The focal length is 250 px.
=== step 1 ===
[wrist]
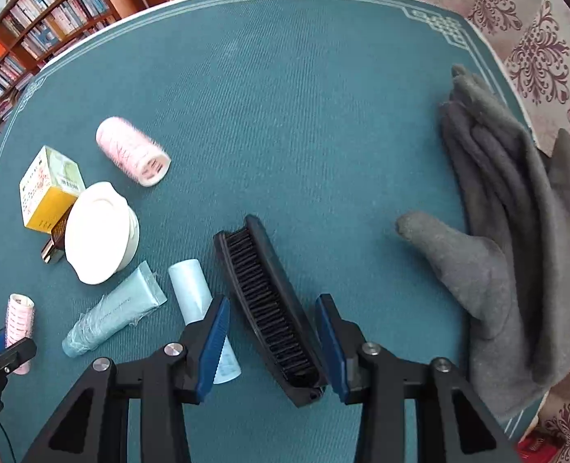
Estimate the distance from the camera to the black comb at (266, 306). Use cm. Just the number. 11.6
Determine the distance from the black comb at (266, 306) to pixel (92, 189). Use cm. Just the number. 13.9
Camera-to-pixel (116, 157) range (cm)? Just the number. 13.3
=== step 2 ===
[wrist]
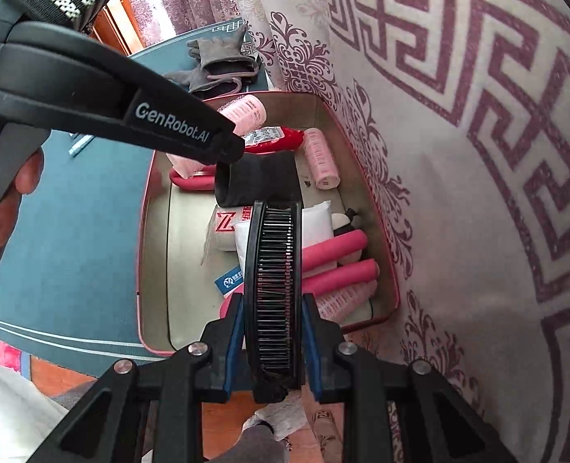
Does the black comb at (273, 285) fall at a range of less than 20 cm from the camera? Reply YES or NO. YES.
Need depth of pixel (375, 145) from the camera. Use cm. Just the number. 12.6
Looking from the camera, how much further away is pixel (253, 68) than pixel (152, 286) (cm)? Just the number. 14.9
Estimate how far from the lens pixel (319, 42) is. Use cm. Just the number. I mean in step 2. 17.0
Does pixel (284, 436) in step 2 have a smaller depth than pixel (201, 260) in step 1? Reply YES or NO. NO.
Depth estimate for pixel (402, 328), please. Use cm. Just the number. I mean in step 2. 14.5
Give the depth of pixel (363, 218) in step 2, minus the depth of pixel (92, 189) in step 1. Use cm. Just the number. 8.5
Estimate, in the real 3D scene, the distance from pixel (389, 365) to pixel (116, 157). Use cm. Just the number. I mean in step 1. 18.5
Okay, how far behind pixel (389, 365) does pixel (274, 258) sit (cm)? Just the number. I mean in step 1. 5.2
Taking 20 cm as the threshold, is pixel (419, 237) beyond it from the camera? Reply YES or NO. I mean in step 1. NO.
